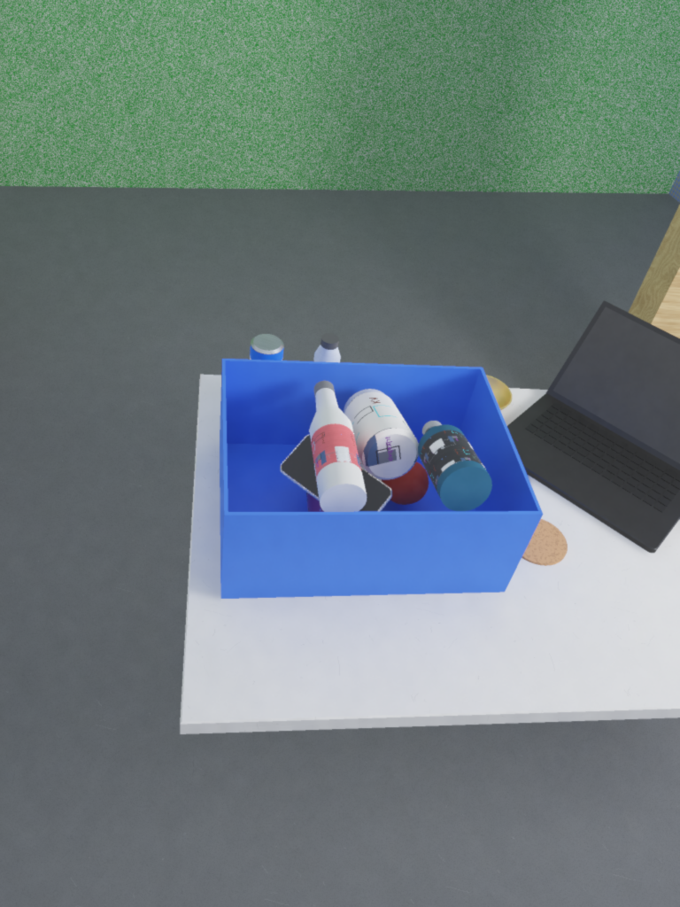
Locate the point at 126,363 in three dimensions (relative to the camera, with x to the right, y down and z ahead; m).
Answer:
(-0.710, -0.298, 2.459)

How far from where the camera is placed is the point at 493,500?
3.573 feet

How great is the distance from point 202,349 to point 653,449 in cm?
167.0

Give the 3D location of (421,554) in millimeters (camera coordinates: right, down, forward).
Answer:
(107, 131, 968)

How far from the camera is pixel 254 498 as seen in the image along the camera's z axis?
3.663 feet

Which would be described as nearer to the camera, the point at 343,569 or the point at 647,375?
the point at 343,569

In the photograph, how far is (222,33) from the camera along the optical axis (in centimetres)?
300.8

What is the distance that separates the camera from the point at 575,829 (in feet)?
5.13

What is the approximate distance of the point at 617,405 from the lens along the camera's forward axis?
1.33 meters

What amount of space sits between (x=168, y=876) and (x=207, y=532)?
30.52 inches

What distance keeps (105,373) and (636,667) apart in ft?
6.26

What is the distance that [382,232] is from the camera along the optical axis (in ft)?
11.04

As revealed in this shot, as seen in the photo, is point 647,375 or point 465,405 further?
point 647,375

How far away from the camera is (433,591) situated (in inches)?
40.67

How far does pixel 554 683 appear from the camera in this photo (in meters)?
0.96

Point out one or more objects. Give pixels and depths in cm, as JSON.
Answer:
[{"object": "jar", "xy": [381, 435], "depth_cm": 100.9}]

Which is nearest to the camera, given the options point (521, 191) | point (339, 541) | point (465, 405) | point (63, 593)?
point (339, 541)

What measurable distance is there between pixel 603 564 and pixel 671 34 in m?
3.42
